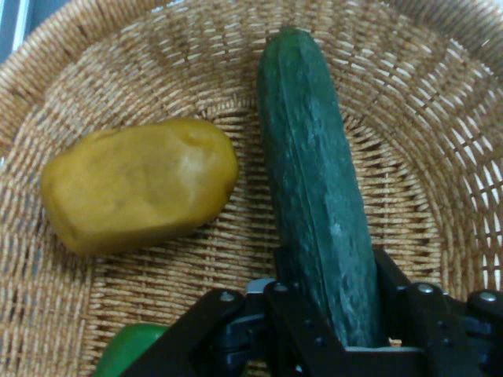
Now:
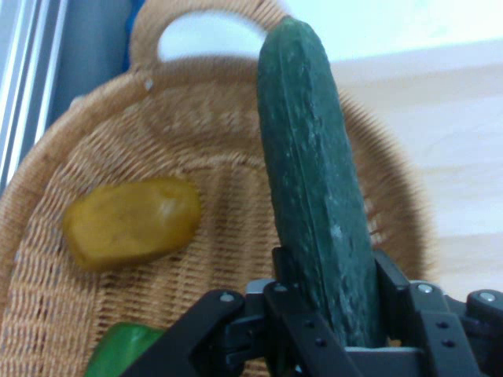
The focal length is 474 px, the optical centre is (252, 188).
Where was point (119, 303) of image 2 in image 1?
[124, 297]
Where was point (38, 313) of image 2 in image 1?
[11, 314]
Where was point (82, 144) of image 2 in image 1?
[65, 76]
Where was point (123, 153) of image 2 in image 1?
[123, 94]
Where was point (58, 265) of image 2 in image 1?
[37, 248]
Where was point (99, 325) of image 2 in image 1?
[98, 328]
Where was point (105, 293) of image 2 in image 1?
[105, 284]
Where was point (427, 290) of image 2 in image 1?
on the gripper
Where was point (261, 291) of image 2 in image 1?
on the gripper
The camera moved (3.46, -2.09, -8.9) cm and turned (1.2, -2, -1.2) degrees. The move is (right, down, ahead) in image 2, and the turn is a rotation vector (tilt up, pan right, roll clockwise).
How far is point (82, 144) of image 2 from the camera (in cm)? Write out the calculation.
In image 1: (65, 76)
Lens distortion: small
With the camera's turn undone = (65, 76) rotated by (-1.2, 2, 1.2) degrees = (87, 84)
Shift in y = 84 − 144 = -60 px
Pixels from centre = 84 − 188 = -104 px
Depth = (focal length × move down − pixels from centre × move ahead) ÷ shift = (474 × (-2.09) − (-104) × (-8.9)) ÷ (-60) = (-990.66 − 925.6) ÷ (-60) = -1916.26 ÷ (-60) = 31.9 cm
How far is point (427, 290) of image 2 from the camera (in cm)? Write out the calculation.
In image 1: it moves with the camera, so can't triangulate
Estimated depth ≈ 13.5 cm
